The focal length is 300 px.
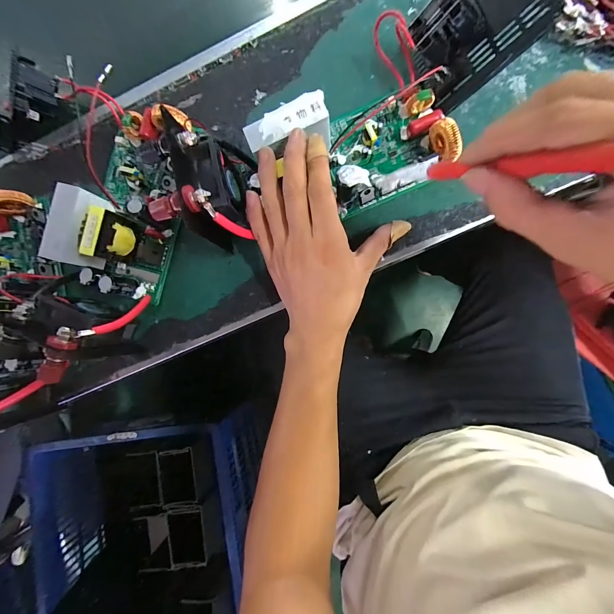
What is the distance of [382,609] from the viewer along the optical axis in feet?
0.89

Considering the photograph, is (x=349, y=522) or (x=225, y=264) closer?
(x=225, y=264)

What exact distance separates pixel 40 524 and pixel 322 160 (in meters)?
1.08

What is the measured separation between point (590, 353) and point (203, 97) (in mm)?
865

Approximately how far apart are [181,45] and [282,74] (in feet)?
1.65

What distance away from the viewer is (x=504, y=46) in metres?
0.23

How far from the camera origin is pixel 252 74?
30.6cm

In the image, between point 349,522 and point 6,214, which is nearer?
point 6,214

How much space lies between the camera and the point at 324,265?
0.768 ft

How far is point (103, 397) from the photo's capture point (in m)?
0.90

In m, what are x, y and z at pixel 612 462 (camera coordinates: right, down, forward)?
(0.867, 0.438, 0.851)

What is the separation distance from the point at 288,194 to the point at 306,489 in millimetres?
260

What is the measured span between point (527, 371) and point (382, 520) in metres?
0.27

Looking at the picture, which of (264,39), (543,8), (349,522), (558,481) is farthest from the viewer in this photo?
(349,522)

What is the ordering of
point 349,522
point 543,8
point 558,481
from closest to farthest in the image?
point 543,8 → point 558,481 → point 349,522

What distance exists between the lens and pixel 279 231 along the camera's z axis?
0.25 meters

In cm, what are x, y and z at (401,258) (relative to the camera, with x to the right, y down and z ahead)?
(9.1, -4.8, 28.5)

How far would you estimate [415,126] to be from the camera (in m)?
0.26

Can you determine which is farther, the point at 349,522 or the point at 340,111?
the point at 349,522

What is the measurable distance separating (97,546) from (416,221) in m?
1.15

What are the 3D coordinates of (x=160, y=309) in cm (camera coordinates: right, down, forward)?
(-15.4, 0.1, 31.1)

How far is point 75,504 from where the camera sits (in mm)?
800

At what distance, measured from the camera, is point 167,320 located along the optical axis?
312mm
